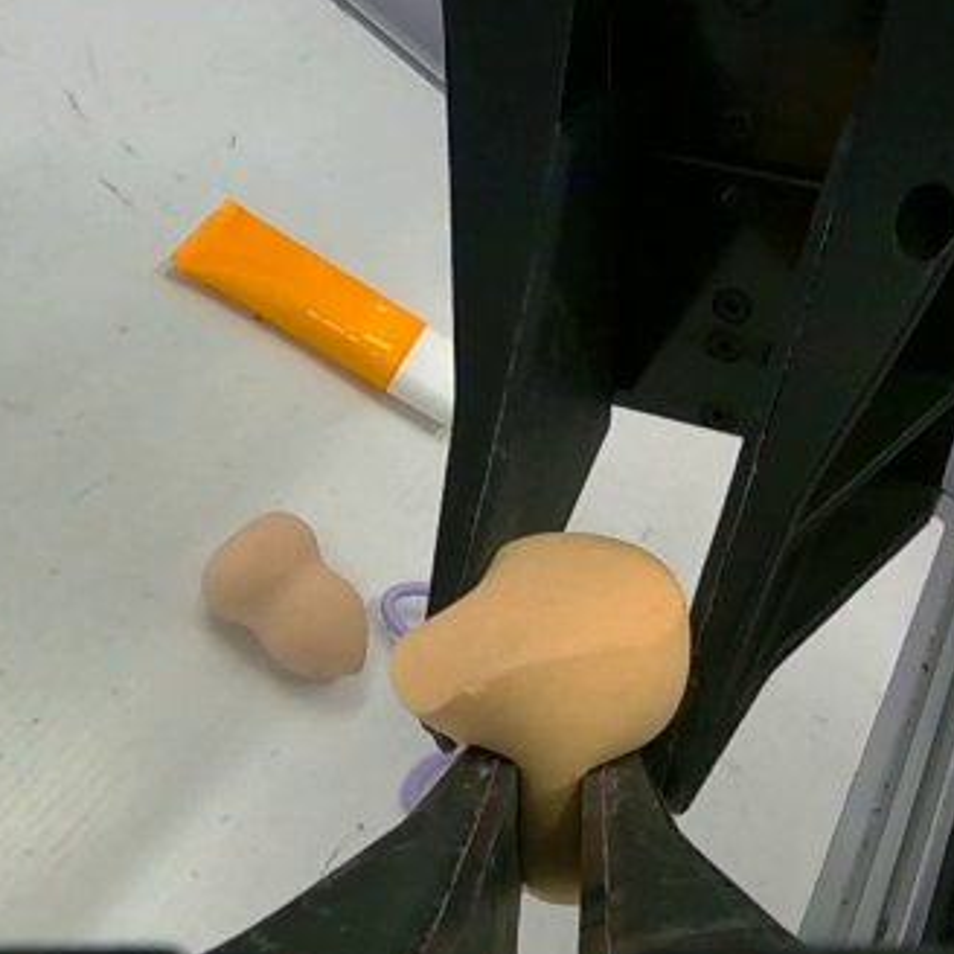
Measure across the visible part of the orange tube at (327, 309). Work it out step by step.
Real span ≈ 3.2 cm
Endpoints: (305, 348), (348, 275)
Span in the image = √((348 − 305)² + (348 − 275)²) = 85 px
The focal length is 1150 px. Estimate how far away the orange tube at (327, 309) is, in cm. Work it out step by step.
Distance = focal length × real span ÷ span in the image = 1150 × 3.2 ÷ 85 = 43.3 cm
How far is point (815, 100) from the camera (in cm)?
15.3
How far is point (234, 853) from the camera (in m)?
0.332
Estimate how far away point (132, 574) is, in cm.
35.7
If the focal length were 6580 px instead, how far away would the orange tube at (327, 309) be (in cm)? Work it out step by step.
Distance = focal length × real span ÷ span in the image = 6580 × 3.2 ÷ 85 = 247.7 cm
